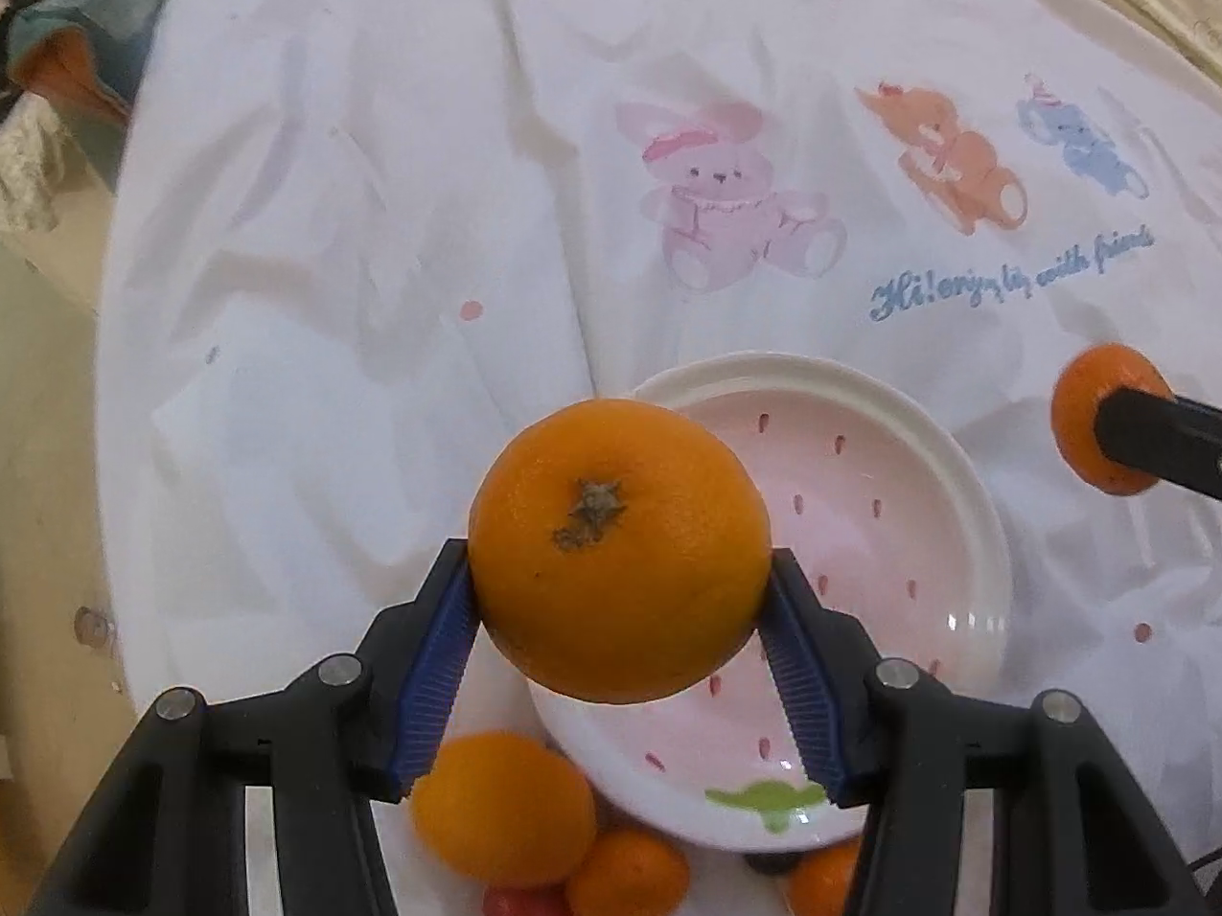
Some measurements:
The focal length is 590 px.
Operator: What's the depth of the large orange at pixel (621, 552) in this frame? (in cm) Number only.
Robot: 9.4
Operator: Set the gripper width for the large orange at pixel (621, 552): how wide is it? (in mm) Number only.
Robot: 55
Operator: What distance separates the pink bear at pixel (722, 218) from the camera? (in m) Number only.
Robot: 0.302
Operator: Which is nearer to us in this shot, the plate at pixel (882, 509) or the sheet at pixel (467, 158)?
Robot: plate
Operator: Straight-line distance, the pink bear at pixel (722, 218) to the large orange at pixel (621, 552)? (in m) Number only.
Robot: 0.249
